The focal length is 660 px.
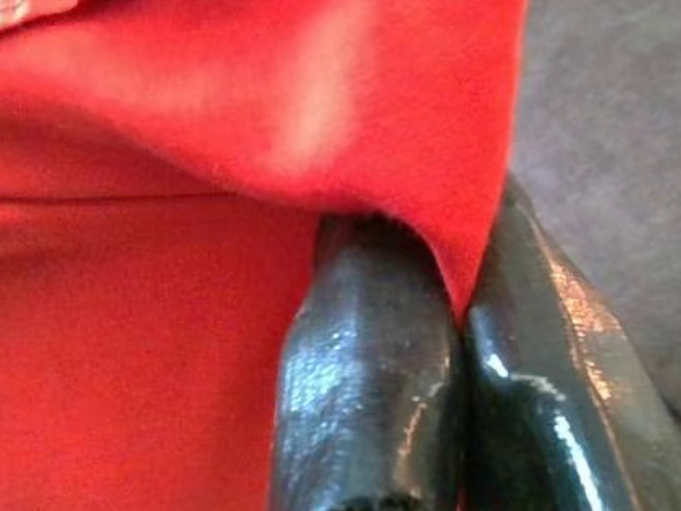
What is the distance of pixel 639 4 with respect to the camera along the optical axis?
439 millimetres

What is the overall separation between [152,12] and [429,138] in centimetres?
3.6

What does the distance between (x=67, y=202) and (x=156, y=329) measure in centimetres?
2.6

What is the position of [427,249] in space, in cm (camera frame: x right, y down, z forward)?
(0.9, -0.1, 6.5)

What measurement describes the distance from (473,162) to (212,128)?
2.9cm

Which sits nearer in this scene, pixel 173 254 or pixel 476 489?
pixel 476 489

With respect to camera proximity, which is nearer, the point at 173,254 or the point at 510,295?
the point at 510,295

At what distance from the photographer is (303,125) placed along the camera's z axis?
0.07 meters

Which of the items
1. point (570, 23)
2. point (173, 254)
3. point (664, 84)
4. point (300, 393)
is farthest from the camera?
point (570, 23)

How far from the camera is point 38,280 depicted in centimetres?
10.8

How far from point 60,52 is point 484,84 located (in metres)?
0.05

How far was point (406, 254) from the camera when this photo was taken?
0.06m

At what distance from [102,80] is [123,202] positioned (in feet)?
0.08

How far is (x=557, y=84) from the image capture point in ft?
1.42

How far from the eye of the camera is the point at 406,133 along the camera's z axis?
2.42 inches

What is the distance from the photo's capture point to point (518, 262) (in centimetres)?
6.2

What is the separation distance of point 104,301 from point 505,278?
0.239ft

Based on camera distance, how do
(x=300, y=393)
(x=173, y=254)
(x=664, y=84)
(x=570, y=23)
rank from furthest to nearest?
(x=570, y=23) > (x=664, y=84) > (x=173, y=254) > (x=300, y=393)

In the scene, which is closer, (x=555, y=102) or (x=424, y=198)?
(x=424, y=198)

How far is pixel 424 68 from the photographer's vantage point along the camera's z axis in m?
0.06

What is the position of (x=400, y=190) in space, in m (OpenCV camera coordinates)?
(0.006, -0.006, 0.062)

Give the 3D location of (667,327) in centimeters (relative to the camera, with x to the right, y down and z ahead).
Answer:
(15.0, 3.3, 30.2)

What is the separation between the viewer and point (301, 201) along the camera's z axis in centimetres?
6.8
